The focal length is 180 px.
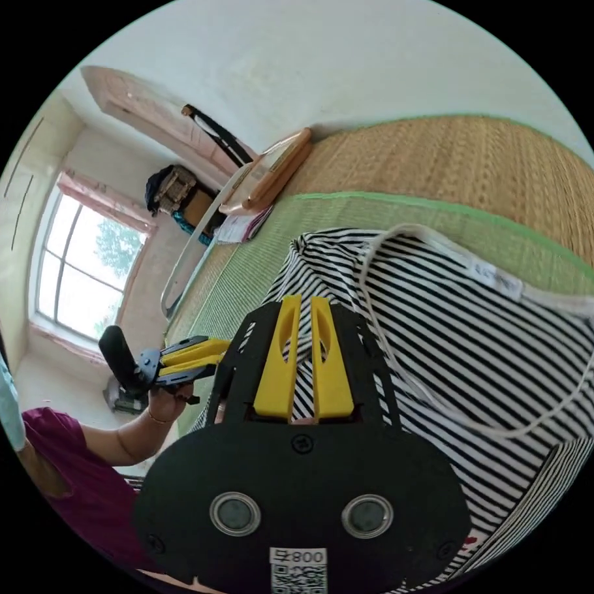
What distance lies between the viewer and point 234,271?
54.3cm

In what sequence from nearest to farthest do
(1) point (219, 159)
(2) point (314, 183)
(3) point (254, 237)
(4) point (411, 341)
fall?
(4) point (411, 341), (2) point (314, 183), (3) point (254, 237), (1) point (219, 159)

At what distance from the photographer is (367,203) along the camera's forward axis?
0.273 m

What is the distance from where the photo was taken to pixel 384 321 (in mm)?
192

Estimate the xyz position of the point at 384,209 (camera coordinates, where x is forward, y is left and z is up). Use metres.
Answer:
(0.247, -0.134, 0.138)

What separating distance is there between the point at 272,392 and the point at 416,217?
0.876 feet

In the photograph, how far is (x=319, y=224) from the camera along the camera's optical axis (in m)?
0.343

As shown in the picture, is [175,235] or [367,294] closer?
[367,294]

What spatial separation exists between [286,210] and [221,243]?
42.2cm

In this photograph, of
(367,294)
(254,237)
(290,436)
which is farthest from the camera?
(254,237)

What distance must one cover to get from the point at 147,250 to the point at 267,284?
3123 mm

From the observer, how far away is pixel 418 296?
17.3cm

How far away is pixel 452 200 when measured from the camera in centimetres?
17.1

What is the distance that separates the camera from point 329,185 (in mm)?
372

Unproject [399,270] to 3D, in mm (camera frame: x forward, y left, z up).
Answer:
(198, -123, 32)

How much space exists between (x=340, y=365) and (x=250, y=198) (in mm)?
557

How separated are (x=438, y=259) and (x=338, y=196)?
0.244 meters

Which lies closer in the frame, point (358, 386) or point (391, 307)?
point (358, 386)

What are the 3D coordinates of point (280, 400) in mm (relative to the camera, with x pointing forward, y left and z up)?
(62, 7, -38)

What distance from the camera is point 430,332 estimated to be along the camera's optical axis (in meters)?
0.153

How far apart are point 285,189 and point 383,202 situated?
1.242 feet

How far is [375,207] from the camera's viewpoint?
26.1cm

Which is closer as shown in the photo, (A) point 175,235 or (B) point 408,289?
(B) point 408,289
